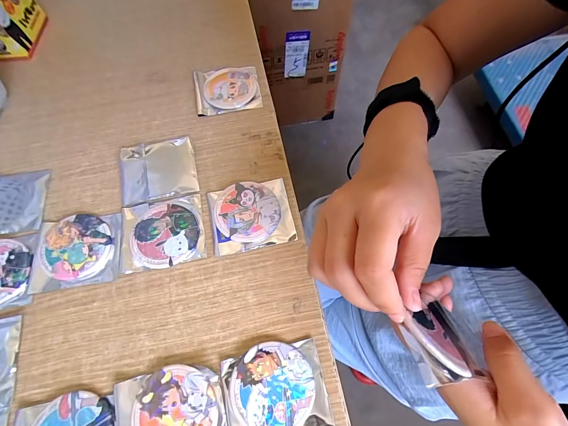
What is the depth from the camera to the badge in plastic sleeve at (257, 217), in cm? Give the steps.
Edges: (212, 225), (290, 208)
True span across the view ≈ 7.8 cm
Apparent span = √((290 - 212)² + (225 - 208)²) = 80 px
Focal length ≈ 290 px
Distance from the camera = focal length · true span / apparent span = 290 · 7.8 / 80 = 28.3 cm
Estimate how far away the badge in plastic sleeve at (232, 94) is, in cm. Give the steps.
Edges: (195, 94), (259, 86)
True span across the view ≈ 7.7 cm
Apparent span = √((259 - 195)² + (94 - 86)²) = 64 px
Distance from the camera = focal length · true span / apparent span = 290 · 7.7 / 64 = 34.9 cm
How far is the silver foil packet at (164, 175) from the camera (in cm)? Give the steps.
Edges: (120, 178), (195, 164)
True span across the view ≈ 8.1 cm
Apparent span = √((195 - 120)² + (178 - 164)²) = 76 px
Distance from the camera = focal length · true span / apparent span = 290 · 8.1 / 76 = 30.9 cm
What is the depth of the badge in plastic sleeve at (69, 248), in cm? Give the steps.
Edges: (33, 256), (120, 256)
True span across the view ≈ 8.1 cm
Apparent span = 120 - 33 = 87 px
Distance from the camera = focal length · true span / apparent span = 290 · 8.1 / 87 = 27.0 cm
